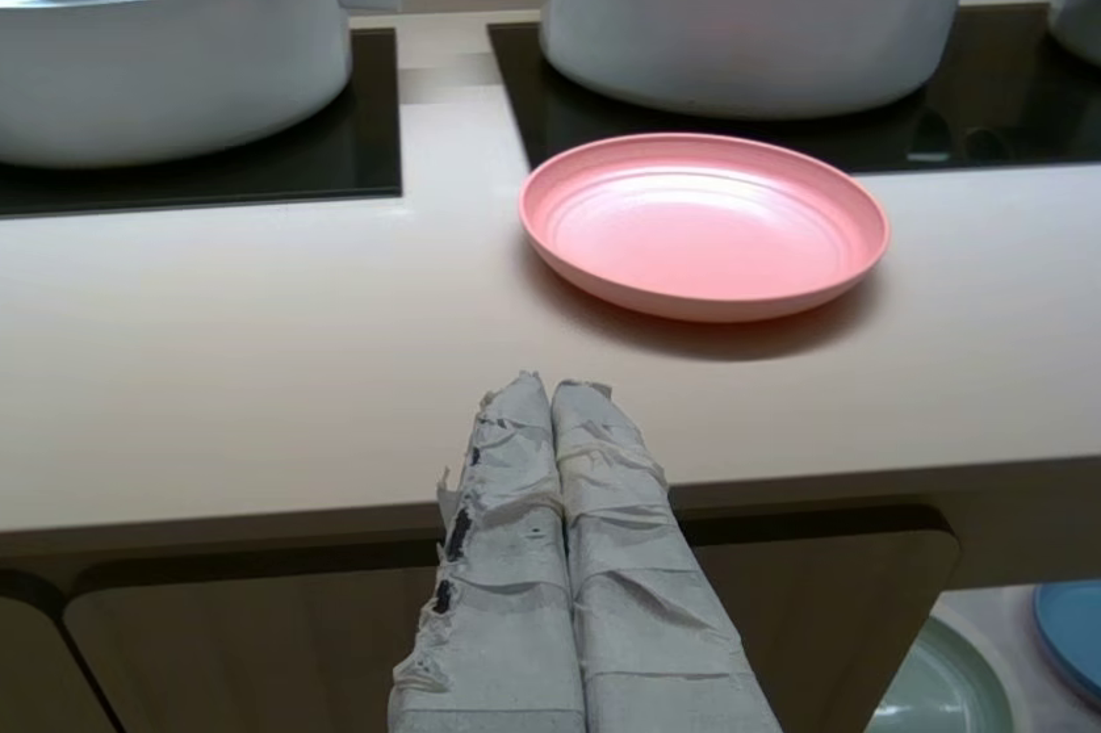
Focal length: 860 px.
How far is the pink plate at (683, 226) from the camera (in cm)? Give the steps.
Real size ~ 19.3 cm
Edges: (521, 210), (885, 246)
Size in pixels = sqrt((885 - 521)**2 + (246 - 210)**2) = 366 px
Distance = focal length * real size / size in pixels = 860 * 19.3 / 366 = 45.3 cm
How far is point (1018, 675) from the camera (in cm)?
75.1
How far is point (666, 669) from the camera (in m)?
0.088
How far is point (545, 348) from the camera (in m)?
0.418
